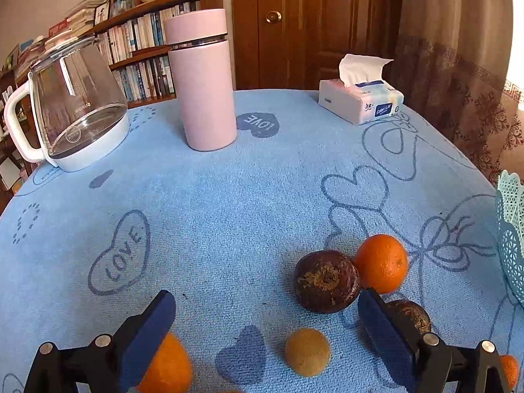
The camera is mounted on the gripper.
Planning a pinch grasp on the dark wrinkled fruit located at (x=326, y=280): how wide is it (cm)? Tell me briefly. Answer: About 4.0 centimetres across.
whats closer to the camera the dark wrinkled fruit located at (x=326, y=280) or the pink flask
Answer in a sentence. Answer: That would be the dark wrinkled fruit.
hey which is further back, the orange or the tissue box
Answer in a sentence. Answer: The tissue box is the farther one.
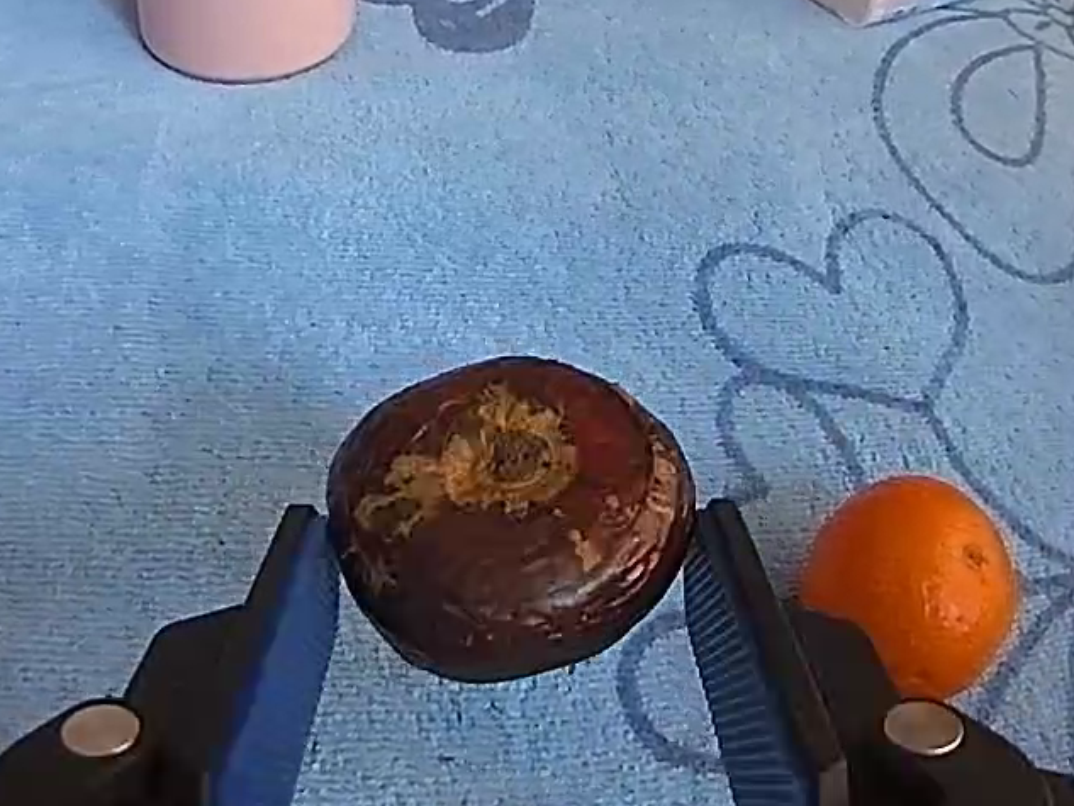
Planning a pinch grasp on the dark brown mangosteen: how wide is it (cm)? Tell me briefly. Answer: About 4.0 centimetres across.
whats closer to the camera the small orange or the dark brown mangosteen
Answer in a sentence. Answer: That would be the dark brown mangosteen.
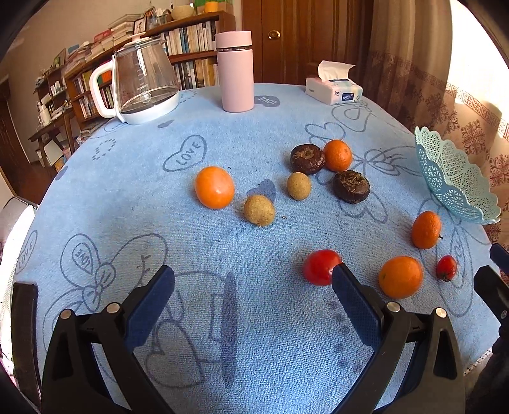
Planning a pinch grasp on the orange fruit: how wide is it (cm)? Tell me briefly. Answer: About 3.7 centimetres across.
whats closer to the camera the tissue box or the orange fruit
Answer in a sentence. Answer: That would be the orange fruit.
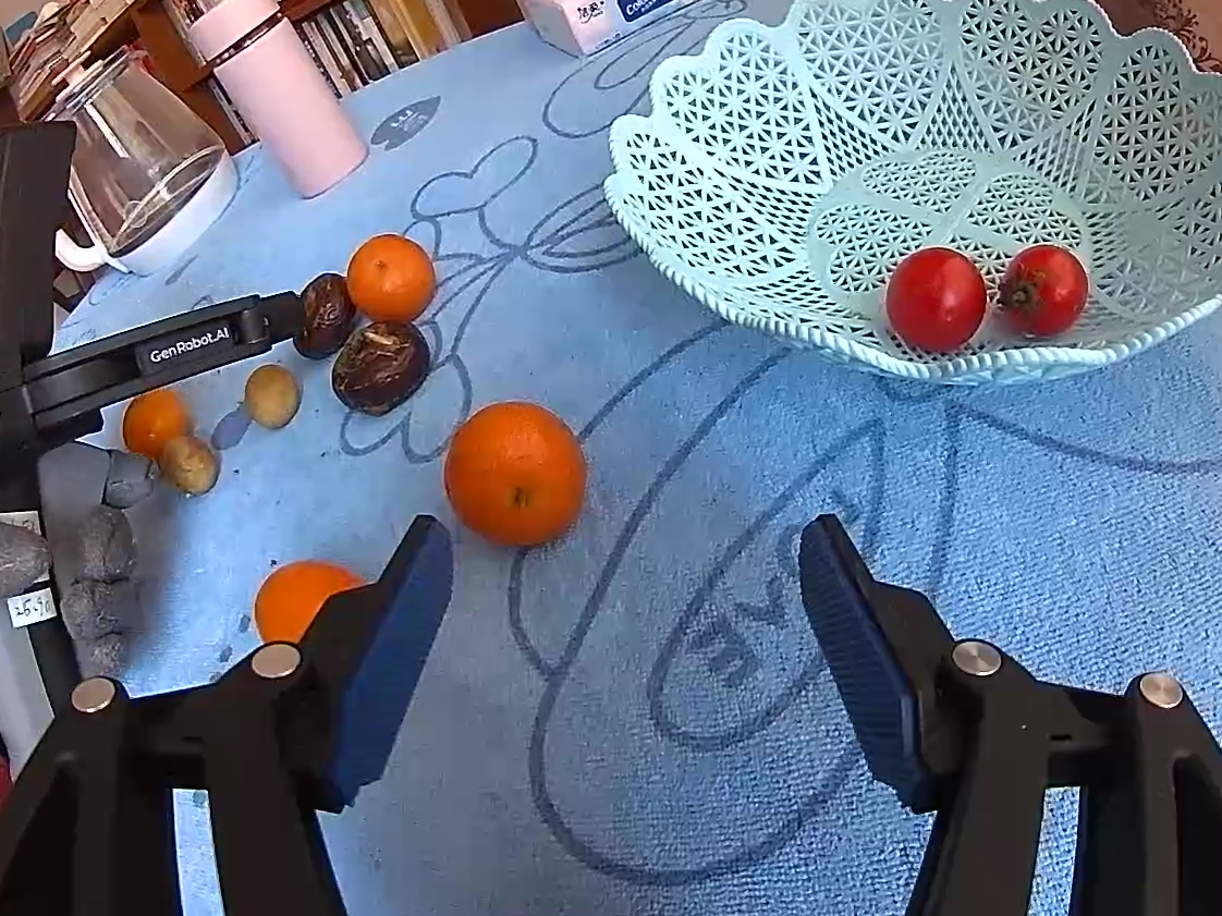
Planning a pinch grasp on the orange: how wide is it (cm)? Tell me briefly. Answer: About 3.8 centimetres across.
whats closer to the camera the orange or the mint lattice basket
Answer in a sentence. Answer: That would be the orange.
